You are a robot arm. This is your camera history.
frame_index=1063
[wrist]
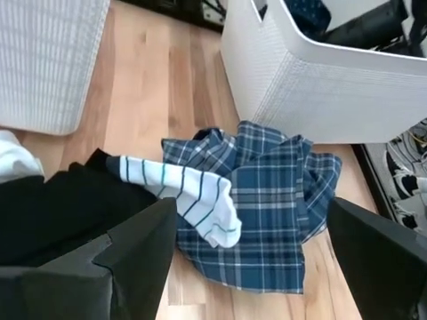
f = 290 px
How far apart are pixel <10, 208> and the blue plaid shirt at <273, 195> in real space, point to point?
10 in.

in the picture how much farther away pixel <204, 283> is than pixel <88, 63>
3 in.

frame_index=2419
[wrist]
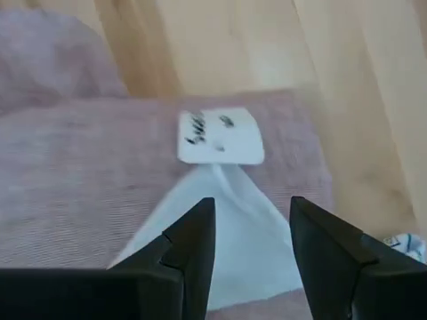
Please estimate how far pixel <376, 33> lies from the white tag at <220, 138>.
6 in.

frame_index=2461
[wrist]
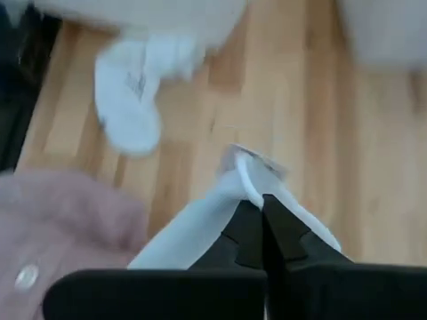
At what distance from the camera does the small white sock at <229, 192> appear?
4 in.

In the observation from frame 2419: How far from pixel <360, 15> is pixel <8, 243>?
10 in.

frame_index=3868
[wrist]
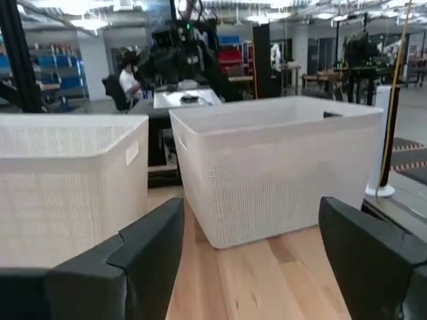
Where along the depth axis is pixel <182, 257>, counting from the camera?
20 in.

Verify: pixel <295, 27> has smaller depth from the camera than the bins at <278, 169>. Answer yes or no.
No.

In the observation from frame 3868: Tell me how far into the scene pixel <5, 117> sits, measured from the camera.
25 in.

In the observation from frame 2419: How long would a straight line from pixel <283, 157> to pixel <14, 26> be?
7 in.

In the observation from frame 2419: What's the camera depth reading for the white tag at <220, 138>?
5 in.

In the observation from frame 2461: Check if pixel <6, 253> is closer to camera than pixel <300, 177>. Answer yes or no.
Yes.

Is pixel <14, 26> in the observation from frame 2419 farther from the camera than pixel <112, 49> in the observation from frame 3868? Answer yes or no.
No.

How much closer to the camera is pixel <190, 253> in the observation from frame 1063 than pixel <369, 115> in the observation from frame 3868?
6 in.

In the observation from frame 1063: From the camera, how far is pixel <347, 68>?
13 in.

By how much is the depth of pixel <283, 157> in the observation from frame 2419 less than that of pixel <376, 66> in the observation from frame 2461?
11 in.

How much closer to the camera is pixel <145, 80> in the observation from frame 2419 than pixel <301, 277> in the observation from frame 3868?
9 in.

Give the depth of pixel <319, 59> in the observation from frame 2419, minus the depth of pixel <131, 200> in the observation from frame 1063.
-4 in.

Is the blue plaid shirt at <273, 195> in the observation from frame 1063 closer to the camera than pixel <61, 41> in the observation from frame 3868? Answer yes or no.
Yes.

